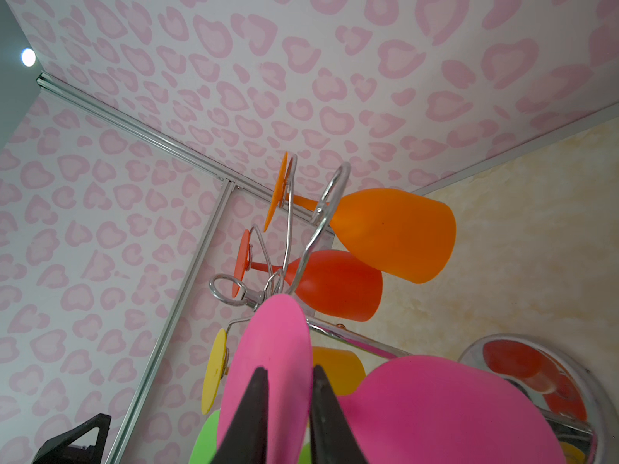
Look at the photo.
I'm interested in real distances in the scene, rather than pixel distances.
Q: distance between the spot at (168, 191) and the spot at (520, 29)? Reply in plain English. I'd say 80.6 centimetres.
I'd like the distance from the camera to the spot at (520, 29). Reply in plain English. That's 33.1 centimetres.
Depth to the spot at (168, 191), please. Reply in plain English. Its depth is about 75.6 centimetres.
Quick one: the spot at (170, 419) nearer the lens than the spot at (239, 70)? No
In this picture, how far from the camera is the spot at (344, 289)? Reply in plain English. Its depth is about 30.9 centimetres.
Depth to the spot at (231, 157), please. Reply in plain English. That's 76.1 centimetres.
